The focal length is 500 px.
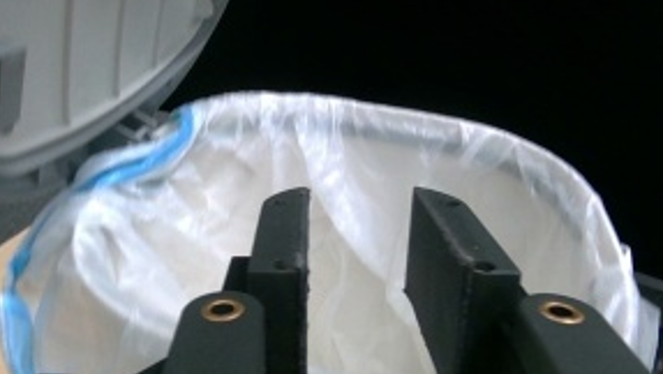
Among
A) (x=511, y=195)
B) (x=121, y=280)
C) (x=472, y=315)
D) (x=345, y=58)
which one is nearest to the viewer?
(x=472, y=315)

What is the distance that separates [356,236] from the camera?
0.977 ft

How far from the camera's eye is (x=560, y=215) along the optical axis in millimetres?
238

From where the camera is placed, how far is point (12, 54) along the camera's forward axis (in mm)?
126

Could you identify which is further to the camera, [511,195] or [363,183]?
[363,183]

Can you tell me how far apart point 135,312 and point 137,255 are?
44 millimetres

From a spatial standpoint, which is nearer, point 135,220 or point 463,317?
point 463,317

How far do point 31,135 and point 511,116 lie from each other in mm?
1081

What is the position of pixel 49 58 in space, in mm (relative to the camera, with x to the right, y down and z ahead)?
(-93, -42, 162)

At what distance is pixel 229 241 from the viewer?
0.941 feet

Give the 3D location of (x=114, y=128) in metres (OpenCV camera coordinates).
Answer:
(-0.092, -0.025, 0.209)

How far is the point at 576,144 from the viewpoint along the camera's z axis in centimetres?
110.2

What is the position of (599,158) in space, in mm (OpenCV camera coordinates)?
(582, -62, 1103)

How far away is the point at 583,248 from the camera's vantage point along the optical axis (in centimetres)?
20.9

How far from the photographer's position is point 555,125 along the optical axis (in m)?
1.095

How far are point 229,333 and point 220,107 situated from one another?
0.716ft

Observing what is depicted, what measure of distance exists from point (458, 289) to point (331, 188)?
217 mm

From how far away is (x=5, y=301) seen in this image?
185 mm

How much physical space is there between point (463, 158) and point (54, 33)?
203 millimetres

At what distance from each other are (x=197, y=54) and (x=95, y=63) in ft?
0.261

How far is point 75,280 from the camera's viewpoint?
160 millimetres

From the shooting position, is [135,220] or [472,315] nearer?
[472,315]

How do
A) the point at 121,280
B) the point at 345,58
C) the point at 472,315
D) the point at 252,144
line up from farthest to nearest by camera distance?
the point at 345,58, the point at 252,144, the point at 121,280, the point at 472,315
